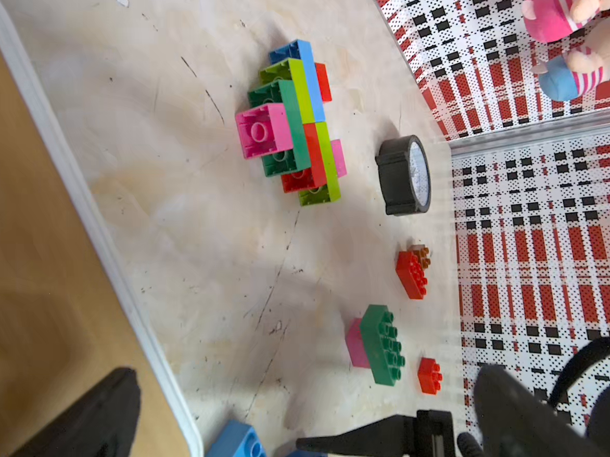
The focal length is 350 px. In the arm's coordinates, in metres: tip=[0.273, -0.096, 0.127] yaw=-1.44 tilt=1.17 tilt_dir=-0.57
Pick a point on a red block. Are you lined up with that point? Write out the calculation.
Red block: pixel (408, 264)
Where the gripper would land if lowered vertically: (171, 366)
Gap right in the image ≈ 0.396 m
Gap up in the image ≈ 0.070 m
Image right, in the arm's axes = (cos(yaw), sin(yaw)) = (cos(-1.44), sin(-1.44)) = (0.130, -0.991)
Image up, in the arm's axes = (-sin(yaw), cos(yaw)) = (0.991, 0.130)
Move = gap right × image right + gap up × image up = 0.396 × (0.130, -0.991) + 0.070 × (0.991, 0.130) = (0.121, -0.383) m
Target = tip + move = (0.273, -0.096) + (0.121, -0.383) = (0.394, -0.479) m
Distance to move = √(0.121² + (-0.383)²) = 0.402 m
Lined up (within 0.02 m)? 0.402 ≥ 0.02, so no
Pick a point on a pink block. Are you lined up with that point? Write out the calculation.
Pink block: pixel (263, 123)
Where the gripper would land if lowered vertically: (171, 366)
Gap right in the image ≈ 0.082 m
Gap up in the image ≈ 0.134 m
Image right, in the arm's axes = (cos(yaw), sin(yaw)) = (cos(-1.44), sin(-1.44)) = (0.130, -0.991)
Image up, in the arm's axes = (-sin(yaw), cos(yaw)) = (0.991, 0.130)
Move = gap right × image right + gap up × image up = 0.082 × (0.130, -0.991) + 0.134 × (0.991, 0.130) = (0.143, -0.064) m
Target = tip + move = (0.273, -0.096) + (0.143, -0.064) = (0.416, -0.160) m
Distance to move = √(0.143² + (-0.064)²) = 0.157 m
Lined up (within 0.02 m)? 0.157 ≥ 0.02, so no
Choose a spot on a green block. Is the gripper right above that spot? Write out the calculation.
Green block: pixel (377, 327)
Where the gripper would land if lowered vertically: (171, 366)
Gap right in the image ≈ 0.239 m
Gap up in the image ≈ 0.002 m
Image right, in the arm's axes = (cos(yaw), sin(yaw)) = (cos(-1.44), sin(-1.44)) = (0.130, -0.991)
Image up, in the arm's axes = (-sin(yaw), cos(yaw)) = (0.991, 0.130)
Move = gap right × image right + gap up × image up = 0.239 × (0.130, -0.991) + 0.002 × (0.991, 0.130) = (0.033, -0.237) m
Target = tip + move = (0.273, -0.096) + (0.033, -0.237) = (0.306, -0.333) m
Distance to move = √(0.033² + (-0.237)²) = 0.239 m
Lined up (within 0.02 m)? 0.239 ≥ 0.02, so no
